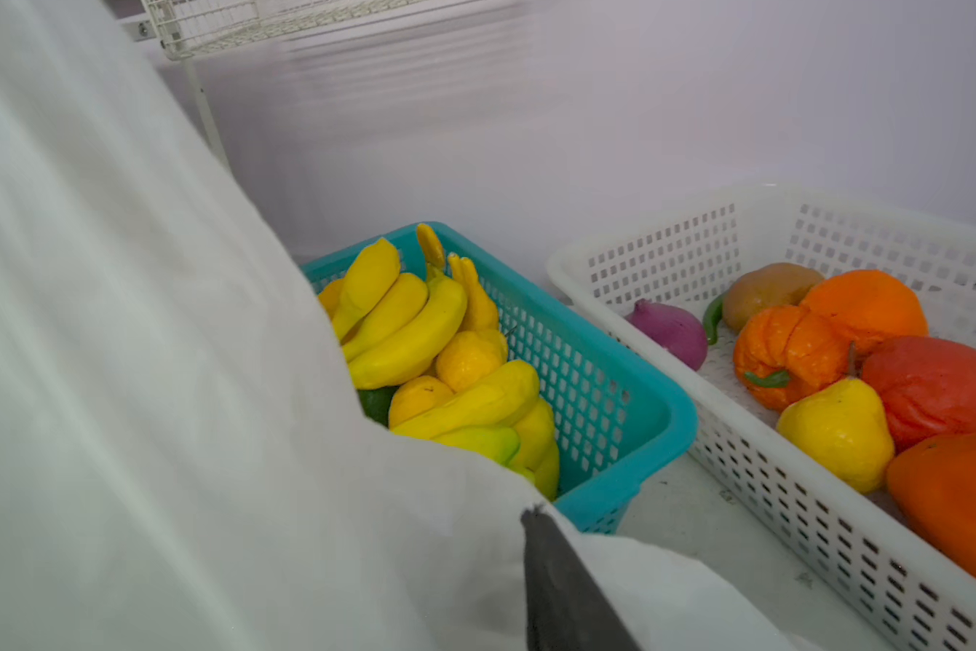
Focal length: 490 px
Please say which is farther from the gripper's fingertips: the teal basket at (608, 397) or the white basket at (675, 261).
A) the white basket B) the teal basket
A)
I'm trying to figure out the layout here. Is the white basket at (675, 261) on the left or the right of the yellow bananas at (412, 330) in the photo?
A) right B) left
A)
